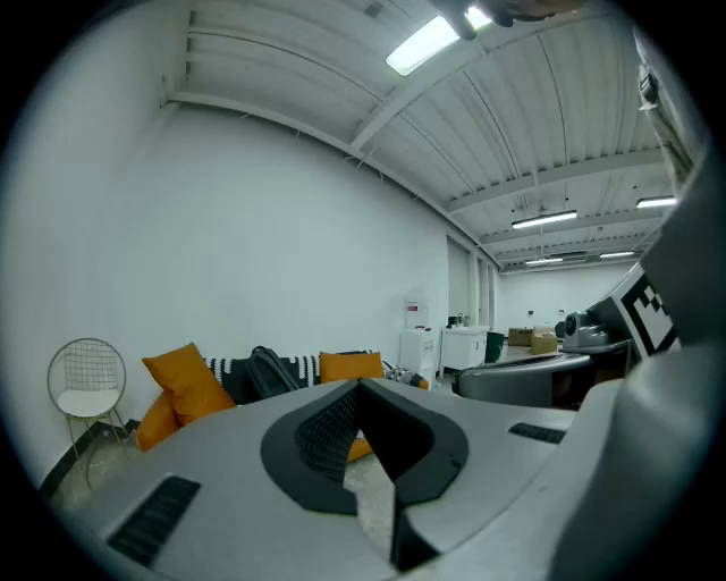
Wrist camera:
For this image, is the spot at (494, 314) less than 3 m away from the camera?

No

Where along the depth axis is the backpack at (269, 371), counting from the camera? Round it. Use a full sentence.

The depth of the backpack at (269, 371) is 0.9 m.

I'd like the distance from the camera to the spot at (309, 376). Round it. Use a full sentence.

Seen from the camera, the spot at (309, 376) lies at a depth of 1.3 m.

I want to know how far the spot at (483, 177) is from the backpack at (269, 371). Round it. Use a full sentence.

The Euclidean distance from the spot at (483, 177) to the backpack at (269, 371) measures 3.4 m.

closer to camera: the spot at (270, 337) or the spot at (483, 177)? Use a full sentence.

Of the spot at (270, 337) and the spot at (483, 177), the one in front from the camera's view is the spot at (270, 337).

Guess how far the spot at (452, 228) is from the lens. Round it. Use a full sentence.

The camera's distance to the spot at (452, 228) comes out to 3.3 m.

The spot at (517, 251) and the spot at (412, 270): which of them is farther from the lens? Use a full sentence.

Out of the spot at (517, 251) and the spot at (412, 270), the one further from the camera is the spot at (517, 251).

